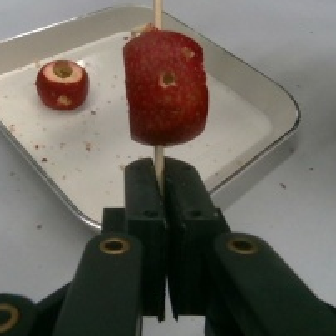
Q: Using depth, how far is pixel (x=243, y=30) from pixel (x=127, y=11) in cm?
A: ~10.3 cm
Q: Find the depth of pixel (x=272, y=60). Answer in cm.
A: ~28.3 cm
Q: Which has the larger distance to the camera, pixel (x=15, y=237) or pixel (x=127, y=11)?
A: pixel (x=127, y=11)
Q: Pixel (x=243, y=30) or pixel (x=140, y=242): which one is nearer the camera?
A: pixel (x=140, y=242)
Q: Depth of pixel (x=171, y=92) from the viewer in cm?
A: ~7.9 cm
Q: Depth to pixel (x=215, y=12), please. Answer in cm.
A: ~31.9 cm
